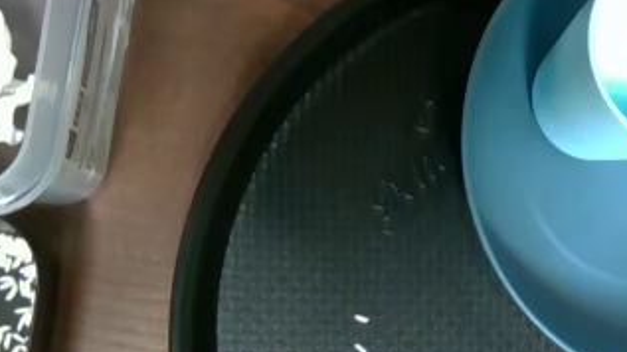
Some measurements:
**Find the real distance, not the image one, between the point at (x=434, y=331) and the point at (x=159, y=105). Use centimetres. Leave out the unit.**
15.6

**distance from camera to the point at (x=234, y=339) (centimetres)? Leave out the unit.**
27.6

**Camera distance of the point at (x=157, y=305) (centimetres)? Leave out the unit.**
28.1

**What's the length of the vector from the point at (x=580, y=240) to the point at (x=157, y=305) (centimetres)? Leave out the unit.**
19.2

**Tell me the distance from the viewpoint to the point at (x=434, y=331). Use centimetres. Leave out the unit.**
28.0

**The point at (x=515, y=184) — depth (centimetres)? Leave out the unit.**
28.6

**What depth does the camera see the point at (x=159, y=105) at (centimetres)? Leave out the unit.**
29.2

